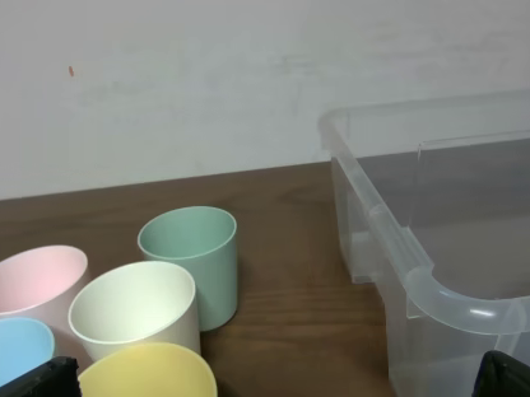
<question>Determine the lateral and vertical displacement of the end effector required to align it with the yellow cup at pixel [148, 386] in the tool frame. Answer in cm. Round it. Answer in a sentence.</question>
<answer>Go 7 cm left and 10 cm down.</answer>
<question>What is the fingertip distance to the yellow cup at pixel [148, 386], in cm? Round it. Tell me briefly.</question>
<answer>16 cm from the fingertips.</answer>
